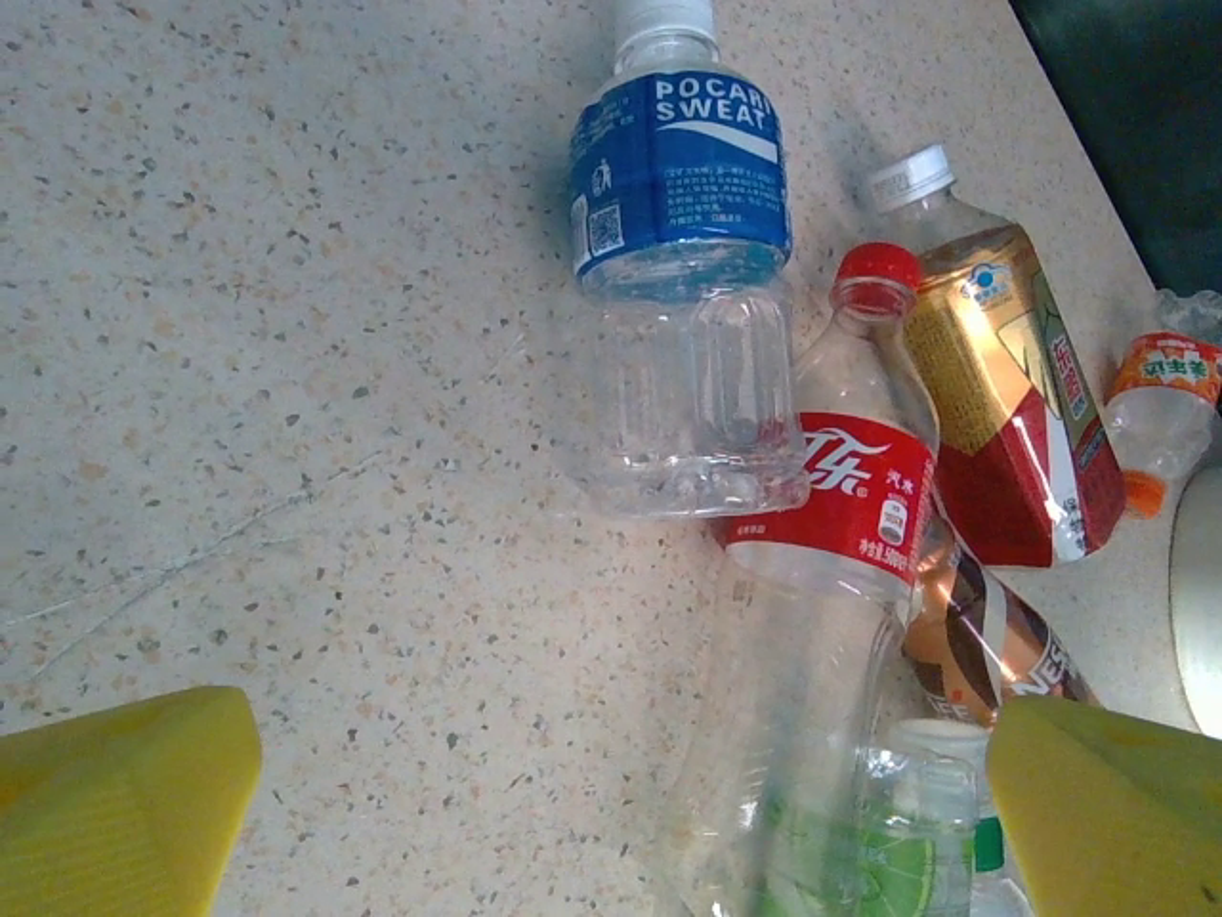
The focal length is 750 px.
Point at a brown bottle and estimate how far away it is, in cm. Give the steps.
Pixel: (982, 648)
Edge pixels: (917, 675), (1024, 604)
Size in pixels = √((1024 - 917)² + (675 - 604)²) = 128 px
True size ≈ 5.1 cm
Depth = focal length · true size / size in pixels = 750 · 5.1 / 128 = 29.9 cm
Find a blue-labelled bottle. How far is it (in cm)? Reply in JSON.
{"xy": [676, 195], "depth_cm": 19.2}
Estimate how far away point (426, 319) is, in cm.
20.6
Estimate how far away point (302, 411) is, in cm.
18.4
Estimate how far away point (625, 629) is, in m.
0.238
